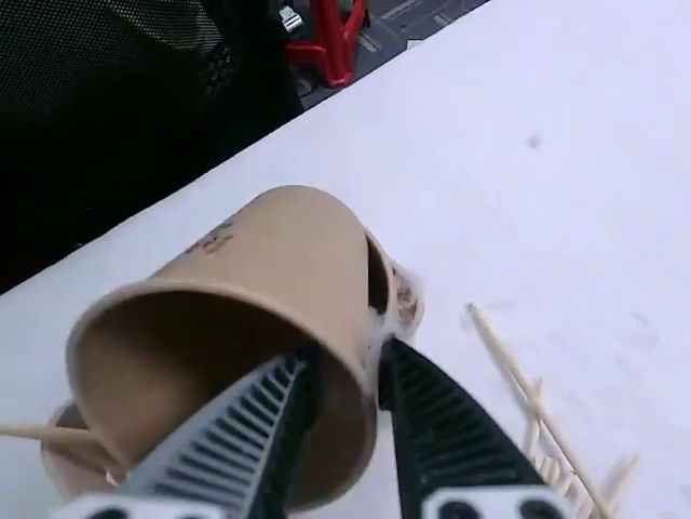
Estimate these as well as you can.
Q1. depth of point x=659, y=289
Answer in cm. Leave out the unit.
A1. 34.2

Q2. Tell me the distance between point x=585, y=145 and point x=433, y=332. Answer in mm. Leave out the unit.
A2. 201

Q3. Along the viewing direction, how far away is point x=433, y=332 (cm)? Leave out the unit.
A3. 34.9

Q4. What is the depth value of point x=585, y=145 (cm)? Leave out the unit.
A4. 39.7

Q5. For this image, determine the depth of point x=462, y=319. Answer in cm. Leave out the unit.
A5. 35.0

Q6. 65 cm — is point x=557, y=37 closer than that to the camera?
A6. Yes

